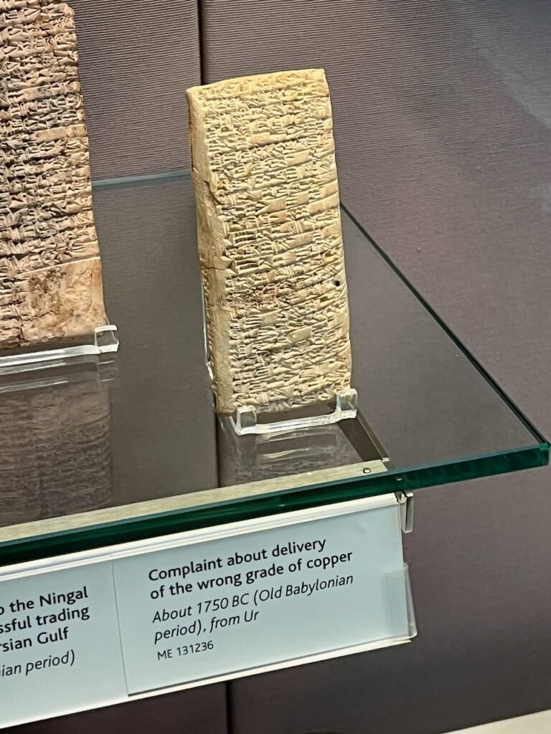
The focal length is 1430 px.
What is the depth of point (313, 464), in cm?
46.1
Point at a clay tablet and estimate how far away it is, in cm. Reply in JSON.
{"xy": [270, 239], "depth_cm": 47.0}
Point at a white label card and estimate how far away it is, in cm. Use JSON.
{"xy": [257, 599], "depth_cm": 46.9}
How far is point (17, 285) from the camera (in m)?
0.496
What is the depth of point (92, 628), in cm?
45.8
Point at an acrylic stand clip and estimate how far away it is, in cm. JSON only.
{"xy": [255, 424], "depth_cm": 48.9}
